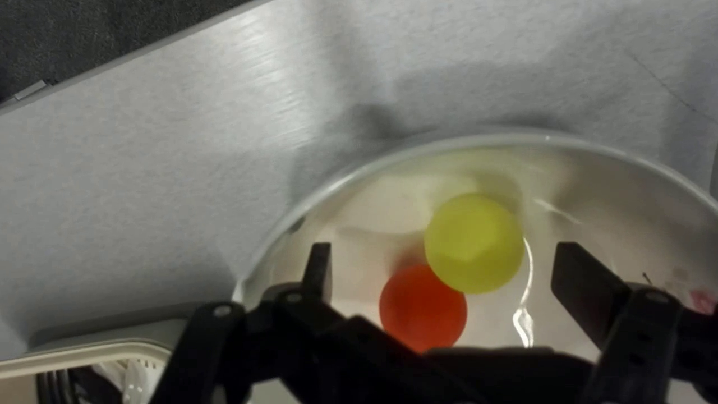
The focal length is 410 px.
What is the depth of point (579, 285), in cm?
14.0
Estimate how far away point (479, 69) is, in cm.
17.6
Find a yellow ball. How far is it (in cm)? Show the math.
Position in the image: (472, 236)
Edges: (429, 222), (518, 267)
Size in the image = √((518 − 429)² + (267 − 222)²) = 100 px
Physical size ≈ 4.2 cm
Distance from the camera = focal length × physical size / size in the image = 410 × 4.2 / 100 = 17.2 cm
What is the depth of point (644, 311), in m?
0.107
